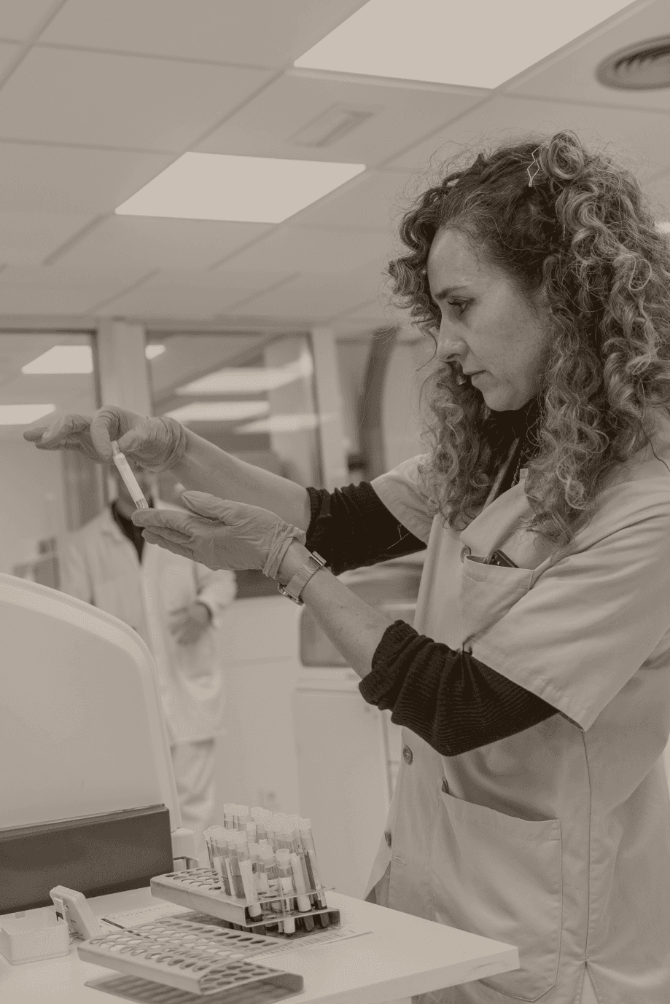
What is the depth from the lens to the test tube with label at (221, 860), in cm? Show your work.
Opposite edges: (216, 826), (228, 894)
True size parallel to the image plane: about 6.9 cm
Apparent size = sqrt((228 - 216)^2 + (894 - 826)^2) = 69 px
Focal length: about 1110 px
Distance = focal length * true size / apparent size = 1110 * 6.9 / 69 = 111.0 cm
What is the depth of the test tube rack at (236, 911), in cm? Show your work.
Opposite edges: (150, 886), (339, 919)
True size parallel to the image plane: about 18.6 cm
Apparent size = sqrt((339 - 150)^2 + (919 - 886)^2) = 192 px
Distance = focal length * true size / apparent size = 1110 * 18.6 / 192 = 107.5 cm
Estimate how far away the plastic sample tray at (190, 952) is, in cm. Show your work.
Opposite edges: (81, 944), (302, 987)
True size parallel to the image plane: about 19.1 cm
Apparent size = sqrt((302 - 81)^2 + (987 - 944)^2) = 225 px
Distance = focal length * true size / apparent size = 1110 * 19.1 / 225 = 94.2 cm
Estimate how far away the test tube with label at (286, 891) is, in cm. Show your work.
Opposite edges: (282, 848), (290, 934)
True size parallel to the image plane: about 8.3 cm
Apparent size = sqrt((290 - 282)^2 + (934 - 848)^2) = 86 px
Distance = focal length * true size / apparent size = 1110 * 8.3 / 86 = 107.1 cm
